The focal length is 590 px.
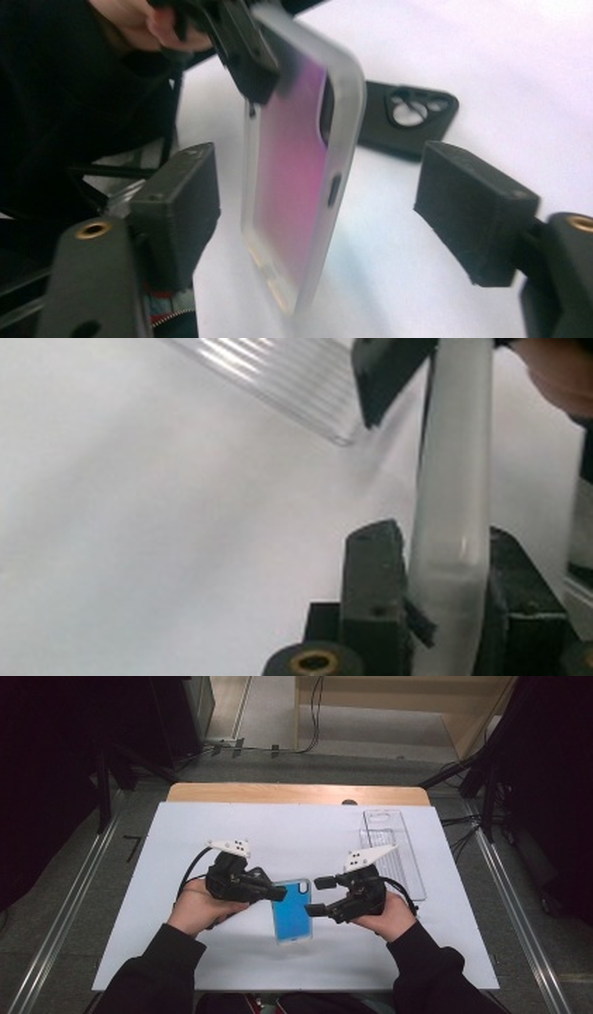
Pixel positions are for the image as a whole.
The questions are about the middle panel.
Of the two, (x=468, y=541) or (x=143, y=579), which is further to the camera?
(x=143, y=579)

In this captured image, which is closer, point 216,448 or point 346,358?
point 216,448

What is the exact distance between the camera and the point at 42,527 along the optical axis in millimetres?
253

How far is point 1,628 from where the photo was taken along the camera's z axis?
8.74 inches

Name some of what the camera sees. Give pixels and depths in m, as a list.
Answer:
- case [455, 511]: 0.086 m

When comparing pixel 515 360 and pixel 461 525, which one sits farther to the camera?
pixel 515 360

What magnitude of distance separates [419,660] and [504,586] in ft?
0.05

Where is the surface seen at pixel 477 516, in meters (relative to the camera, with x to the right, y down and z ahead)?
(0.027, 0.001, 0.085)

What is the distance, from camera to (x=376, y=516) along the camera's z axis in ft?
1.07

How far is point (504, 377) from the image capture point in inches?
18.62

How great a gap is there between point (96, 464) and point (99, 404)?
0.04 metres

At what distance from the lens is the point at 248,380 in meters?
0.35

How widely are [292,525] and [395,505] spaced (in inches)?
2.72

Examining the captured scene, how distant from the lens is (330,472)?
0.33 m

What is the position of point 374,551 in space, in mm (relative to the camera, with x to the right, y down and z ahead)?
(13, 8, 98)

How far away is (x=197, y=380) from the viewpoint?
34.0cm

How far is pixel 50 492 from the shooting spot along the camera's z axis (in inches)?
10.43

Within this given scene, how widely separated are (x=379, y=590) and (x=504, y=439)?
370 mm
